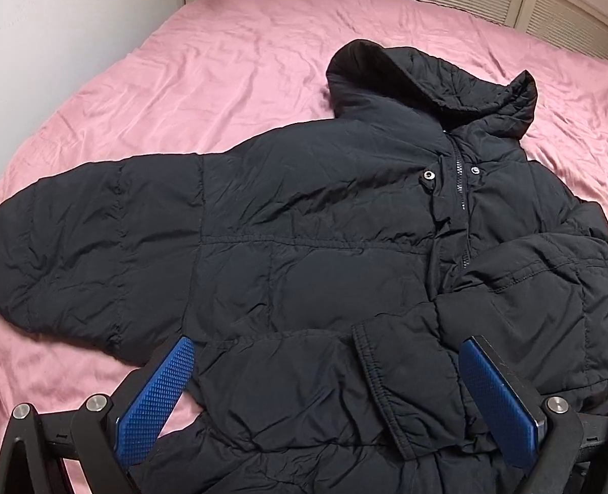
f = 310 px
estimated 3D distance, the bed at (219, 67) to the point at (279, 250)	17.4 inches
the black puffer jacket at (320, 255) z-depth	11.0 inches
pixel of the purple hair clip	Not in view
